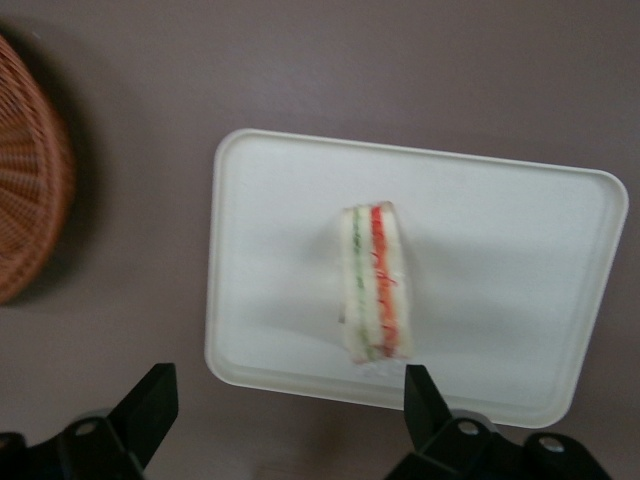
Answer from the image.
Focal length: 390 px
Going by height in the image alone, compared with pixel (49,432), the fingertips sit higher.
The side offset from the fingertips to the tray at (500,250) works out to 7.2 in right.
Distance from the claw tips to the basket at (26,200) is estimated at 14.5 in.
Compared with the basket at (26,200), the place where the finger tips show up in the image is lower.
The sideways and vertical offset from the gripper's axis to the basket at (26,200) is 11.0 in left and 2.3 in up.
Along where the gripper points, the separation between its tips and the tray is 8.3 in.
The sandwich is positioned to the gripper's right.
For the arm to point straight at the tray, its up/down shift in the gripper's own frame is 0.5 in up.
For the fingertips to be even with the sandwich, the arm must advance 7.0 in.
